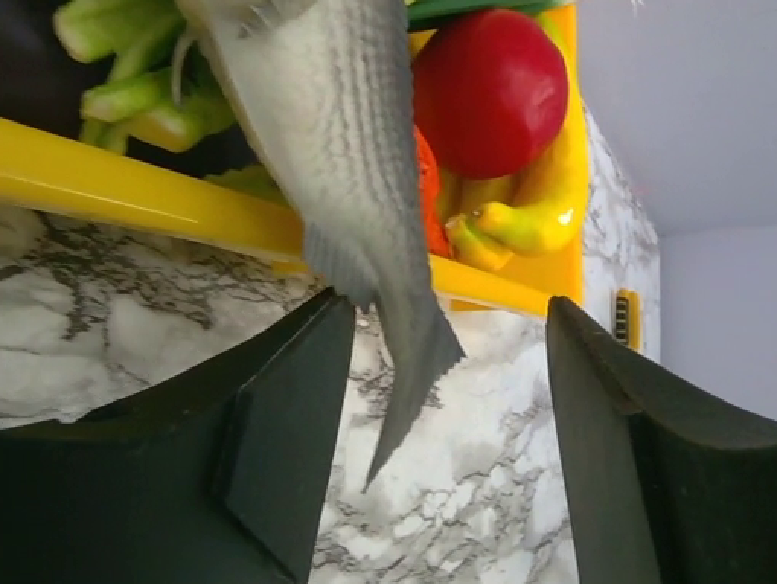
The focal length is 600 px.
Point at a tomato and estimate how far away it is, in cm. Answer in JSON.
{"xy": [491, 77], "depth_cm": 26.1}
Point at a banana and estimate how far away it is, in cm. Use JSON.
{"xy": [543, 221], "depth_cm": 27.9}
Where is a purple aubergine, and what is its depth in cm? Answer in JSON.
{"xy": [31, 84], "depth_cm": 11.0}
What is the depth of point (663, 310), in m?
0.867
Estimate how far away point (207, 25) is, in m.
0.102
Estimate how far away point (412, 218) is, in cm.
14.6
